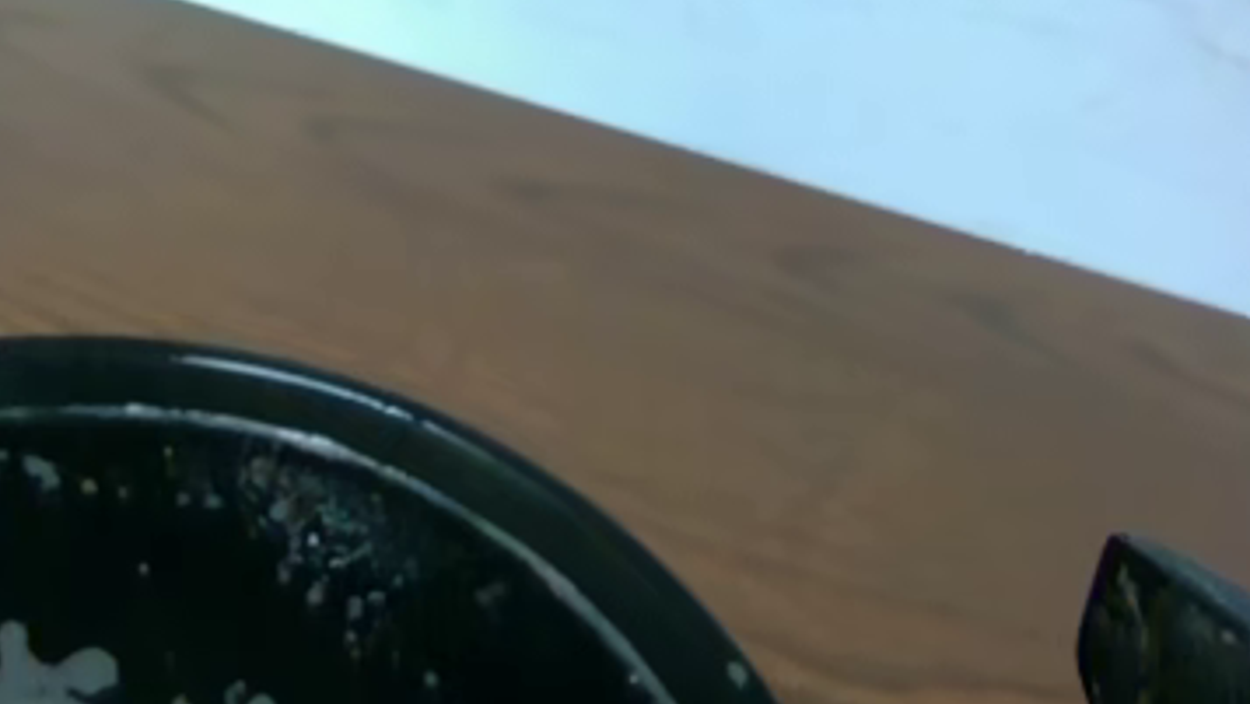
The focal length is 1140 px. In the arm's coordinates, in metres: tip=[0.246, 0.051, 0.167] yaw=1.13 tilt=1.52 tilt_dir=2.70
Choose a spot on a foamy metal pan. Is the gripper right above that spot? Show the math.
Foamy metal pan: at (327, 642)
Going straight down, the gripper lands: below the image
Offset right in the image ~ -0.025 m
Offset up in the image ~ 0.143 m
Image right, in the arm's axes = (cos(yaw), sin(yaw)) = (cos(1.13), sin(1.13)) = (0.427, 0.904)
Image up, in the arm's axes = (-sin(yaw), cos(yaw)) = (-0.904, 0.427)
Move = offset right * image right + offset up * image up = -0.025 * (0.427, 0.904) + 0.143 * (-0.904, 0.427) = (-0.140, 0.038) m
Target = tip + move = (0.246, 0.051) + (-0.140, 0.038) = (0.106, 0.089) m
Distance to move = sqrt((-0.140)**2 + 0.038**2) = 0.145 m
Lined up (within 0.02 m)? 0.145 >= 0.02, so no
